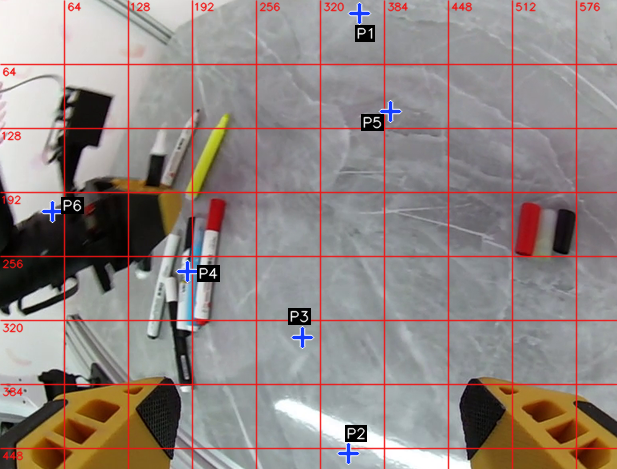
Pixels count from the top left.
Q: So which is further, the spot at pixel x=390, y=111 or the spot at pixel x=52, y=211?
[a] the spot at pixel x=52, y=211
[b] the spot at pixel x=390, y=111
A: b
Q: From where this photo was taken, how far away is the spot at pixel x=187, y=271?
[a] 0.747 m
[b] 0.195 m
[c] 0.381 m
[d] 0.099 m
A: c
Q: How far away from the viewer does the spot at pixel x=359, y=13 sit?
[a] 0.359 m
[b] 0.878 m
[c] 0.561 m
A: a
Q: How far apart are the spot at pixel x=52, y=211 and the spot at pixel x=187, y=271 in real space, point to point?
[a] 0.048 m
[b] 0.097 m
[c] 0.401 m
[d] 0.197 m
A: d
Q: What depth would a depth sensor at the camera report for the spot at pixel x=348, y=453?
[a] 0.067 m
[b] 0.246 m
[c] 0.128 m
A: b
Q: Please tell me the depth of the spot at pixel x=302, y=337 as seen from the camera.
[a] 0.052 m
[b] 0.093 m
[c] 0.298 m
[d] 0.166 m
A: c
